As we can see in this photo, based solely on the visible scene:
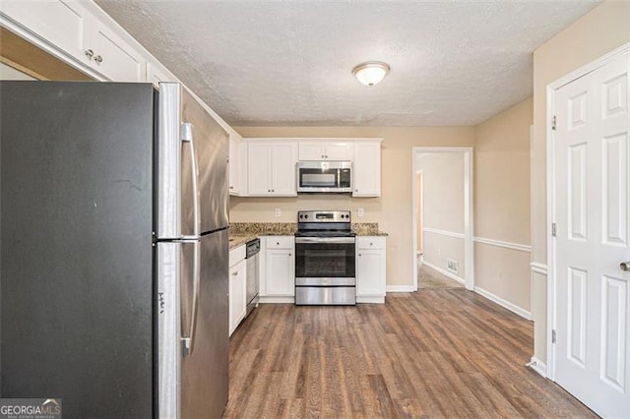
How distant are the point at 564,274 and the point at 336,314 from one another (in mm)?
2229

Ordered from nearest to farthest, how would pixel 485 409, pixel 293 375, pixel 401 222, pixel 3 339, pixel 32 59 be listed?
pixel 3 339
pixel 32 59
pixel 485 409
pixel 293 375
pixel 401 222

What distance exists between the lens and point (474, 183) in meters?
4.34

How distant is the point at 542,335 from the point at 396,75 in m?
2.45

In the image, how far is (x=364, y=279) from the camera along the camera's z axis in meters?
3.82

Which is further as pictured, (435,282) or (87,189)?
(435,282)

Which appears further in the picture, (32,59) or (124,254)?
(32,59)

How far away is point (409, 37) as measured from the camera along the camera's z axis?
2057 millimetres

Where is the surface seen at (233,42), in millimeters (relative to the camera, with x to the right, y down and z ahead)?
(-599, -1230, 2133)

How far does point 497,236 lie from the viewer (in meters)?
3.82

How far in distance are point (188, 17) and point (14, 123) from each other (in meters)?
1.26

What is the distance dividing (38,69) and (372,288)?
3626mm

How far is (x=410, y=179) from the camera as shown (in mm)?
4363

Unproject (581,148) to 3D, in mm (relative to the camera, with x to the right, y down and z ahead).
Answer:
(1717, -397, 1866)

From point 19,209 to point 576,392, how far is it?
3.15 meters

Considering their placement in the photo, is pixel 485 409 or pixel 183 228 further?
pixel 485 409

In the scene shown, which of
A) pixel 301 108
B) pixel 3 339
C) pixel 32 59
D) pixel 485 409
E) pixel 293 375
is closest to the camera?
pixel 3 339

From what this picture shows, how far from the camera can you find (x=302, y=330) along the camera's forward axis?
298cm

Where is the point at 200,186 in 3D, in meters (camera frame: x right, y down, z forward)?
(-0.52, -0.10, 1.31)

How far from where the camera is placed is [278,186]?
4.09m

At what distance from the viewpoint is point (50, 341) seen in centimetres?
105

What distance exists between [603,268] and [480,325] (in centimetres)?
164

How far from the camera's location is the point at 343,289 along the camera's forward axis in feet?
12.3
